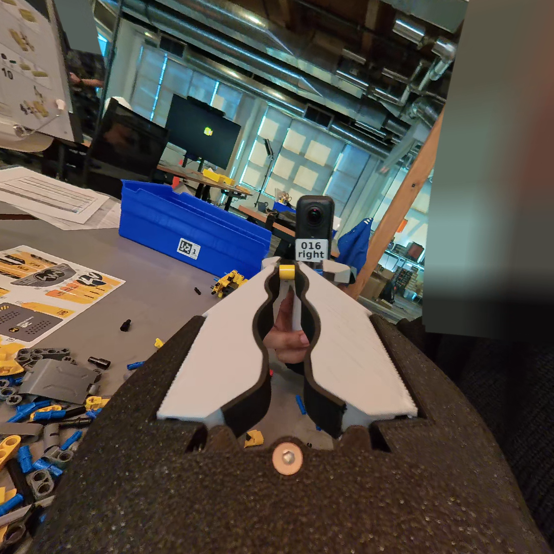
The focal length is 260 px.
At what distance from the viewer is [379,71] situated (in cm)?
390.5

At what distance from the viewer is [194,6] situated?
169.70 inches

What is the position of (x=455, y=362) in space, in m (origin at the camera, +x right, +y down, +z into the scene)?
(0.206, 0.100, 0.286)

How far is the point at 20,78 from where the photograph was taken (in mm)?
302

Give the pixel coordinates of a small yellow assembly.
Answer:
[229, 281]

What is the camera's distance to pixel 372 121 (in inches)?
190.90

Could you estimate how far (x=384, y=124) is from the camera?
15.802 ft

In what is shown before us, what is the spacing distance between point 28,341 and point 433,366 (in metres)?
0.303

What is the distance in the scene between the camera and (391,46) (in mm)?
3407

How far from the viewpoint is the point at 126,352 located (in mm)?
263

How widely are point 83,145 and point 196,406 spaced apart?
2.348m

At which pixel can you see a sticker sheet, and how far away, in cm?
(37, 297), 28.5 cm

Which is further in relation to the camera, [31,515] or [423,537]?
[31,515]

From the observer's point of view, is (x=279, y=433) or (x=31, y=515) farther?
(x=279, y=433)

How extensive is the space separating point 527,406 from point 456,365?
0.318 ft

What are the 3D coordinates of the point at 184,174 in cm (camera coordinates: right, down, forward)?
(-100.2, -109.4, 299.4)

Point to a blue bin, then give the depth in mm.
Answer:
(193, 222), 504 mm

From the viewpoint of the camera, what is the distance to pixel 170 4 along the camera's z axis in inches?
176.82

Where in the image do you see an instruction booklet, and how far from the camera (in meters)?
[17,63], 0.300 meters

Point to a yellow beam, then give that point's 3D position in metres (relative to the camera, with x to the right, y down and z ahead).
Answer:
(286, 271), at (0.006, -0.002, 0.138)

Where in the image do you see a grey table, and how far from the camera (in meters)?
(153, 283), 0.412 meters

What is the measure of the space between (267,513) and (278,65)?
605.3cm

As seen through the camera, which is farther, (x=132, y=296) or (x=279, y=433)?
(x=132, y=296)
